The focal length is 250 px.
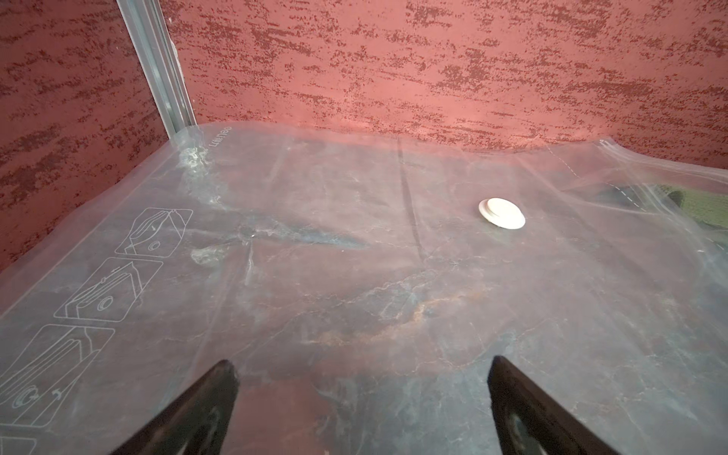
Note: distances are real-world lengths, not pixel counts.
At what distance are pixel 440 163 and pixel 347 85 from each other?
185 mm

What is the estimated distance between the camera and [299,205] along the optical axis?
29.9 cm

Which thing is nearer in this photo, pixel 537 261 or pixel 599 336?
pixel 599 336

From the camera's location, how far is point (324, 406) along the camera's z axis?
0.546ft

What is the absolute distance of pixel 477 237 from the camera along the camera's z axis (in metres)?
0.30

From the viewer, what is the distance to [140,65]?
0.34 m

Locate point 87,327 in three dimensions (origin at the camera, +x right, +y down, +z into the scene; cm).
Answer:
(-19.5, 6.8, 18.1)

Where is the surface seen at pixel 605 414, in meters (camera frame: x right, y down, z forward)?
(0.176, 0.129, 0.184)

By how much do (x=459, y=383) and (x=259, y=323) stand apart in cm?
15.6

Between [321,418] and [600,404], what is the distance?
0.20 meters

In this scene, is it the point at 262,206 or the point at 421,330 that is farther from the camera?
the point at 262,206

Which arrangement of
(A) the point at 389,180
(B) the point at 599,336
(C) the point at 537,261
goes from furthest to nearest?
(A) the point at 389,180
(C) the point at 537,261
(B) the point at 599,336

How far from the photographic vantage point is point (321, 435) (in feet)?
0.51

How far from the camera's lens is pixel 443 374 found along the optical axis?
0.19 m

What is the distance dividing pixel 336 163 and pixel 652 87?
481mm

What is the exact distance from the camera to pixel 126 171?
0.34 metres

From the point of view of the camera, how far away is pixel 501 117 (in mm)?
415

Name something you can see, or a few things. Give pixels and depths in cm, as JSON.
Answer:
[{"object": "vacuum bag", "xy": [354, 256], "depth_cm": 25.7}]
